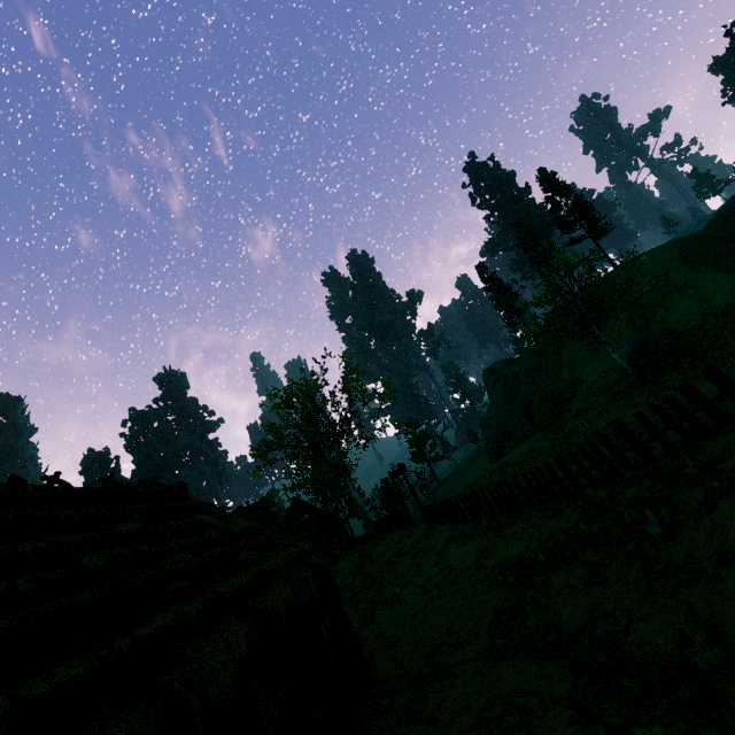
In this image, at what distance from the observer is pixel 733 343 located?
827 inches

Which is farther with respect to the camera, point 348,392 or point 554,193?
point 554,193

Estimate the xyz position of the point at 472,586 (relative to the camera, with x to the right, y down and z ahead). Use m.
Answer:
(3.43, 7.15, 12.01)

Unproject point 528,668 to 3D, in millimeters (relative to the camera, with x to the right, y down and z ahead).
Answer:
(3332, 6226, 7590)

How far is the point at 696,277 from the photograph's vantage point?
107ft

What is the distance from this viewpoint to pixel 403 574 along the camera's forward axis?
679 inches

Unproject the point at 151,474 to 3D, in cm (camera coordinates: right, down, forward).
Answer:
(-4569, 2266, 7756)

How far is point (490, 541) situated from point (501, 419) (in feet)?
103

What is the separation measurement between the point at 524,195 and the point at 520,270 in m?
13.9

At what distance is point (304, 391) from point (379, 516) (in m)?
49.2

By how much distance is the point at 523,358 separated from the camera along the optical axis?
53.7 meters

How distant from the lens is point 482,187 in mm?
74188

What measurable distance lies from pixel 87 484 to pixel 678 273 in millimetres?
98145

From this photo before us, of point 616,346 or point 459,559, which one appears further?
point 616,346

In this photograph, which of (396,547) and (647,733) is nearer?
(647,733)

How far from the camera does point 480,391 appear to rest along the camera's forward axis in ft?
259

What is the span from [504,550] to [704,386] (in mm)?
14206

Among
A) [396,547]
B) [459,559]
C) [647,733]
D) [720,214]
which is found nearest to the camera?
[647,733]

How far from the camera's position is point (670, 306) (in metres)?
33.2

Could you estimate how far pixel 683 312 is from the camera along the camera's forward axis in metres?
31.6

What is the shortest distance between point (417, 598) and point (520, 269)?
226ft

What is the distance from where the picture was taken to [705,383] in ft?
60.3

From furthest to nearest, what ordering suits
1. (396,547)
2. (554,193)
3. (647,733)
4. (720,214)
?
(554,193) → (720,214) → (396,547) → (647,733)
